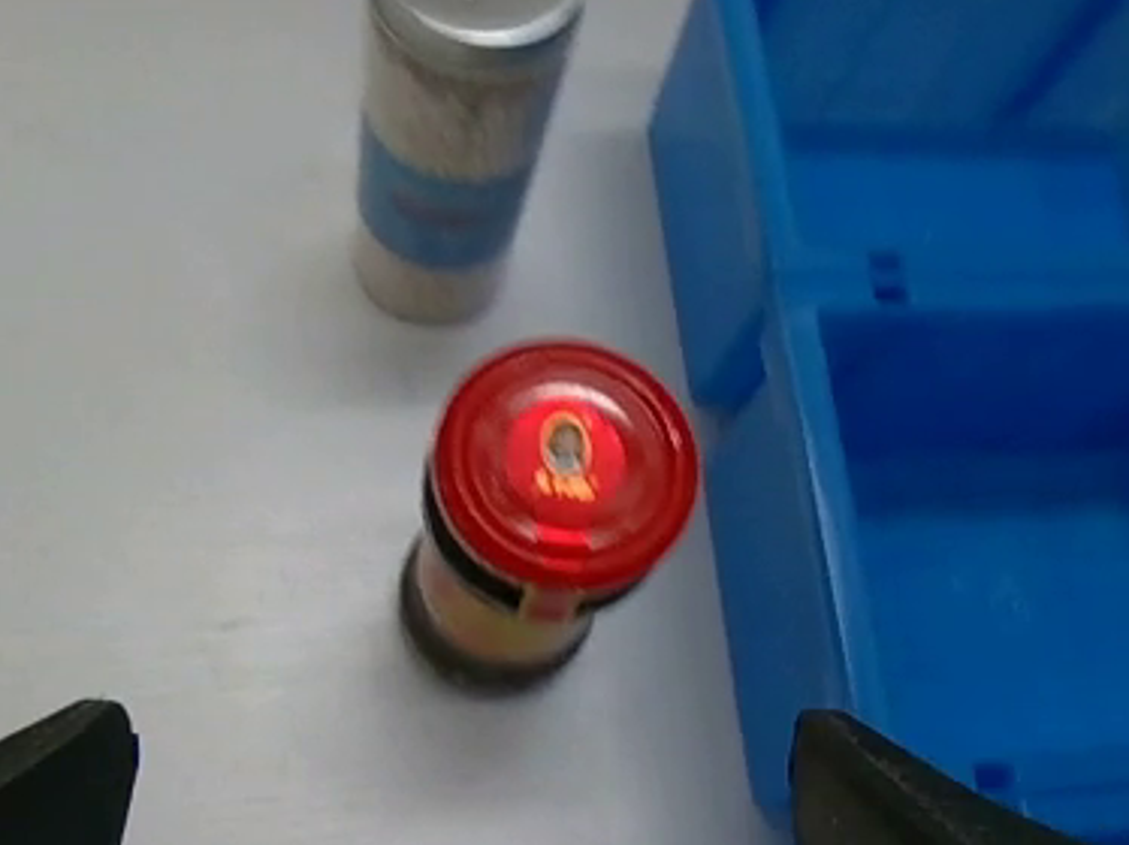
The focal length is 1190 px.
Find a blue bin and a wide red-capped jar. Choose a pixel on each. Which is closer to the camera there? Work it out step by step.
Blue bin: pixel (931, 76), depth ≈ 47.2 cm
Wide red-capped jar: pixel (562, 469), depth ≈ 28.6 cm
Compare the depths: 28.6 < 47.2
Closer to the camera: wide red-capped jar
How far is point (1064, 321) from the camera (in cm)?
35.7
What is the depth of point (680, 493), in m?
0.29
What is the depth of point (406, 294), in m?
0.42
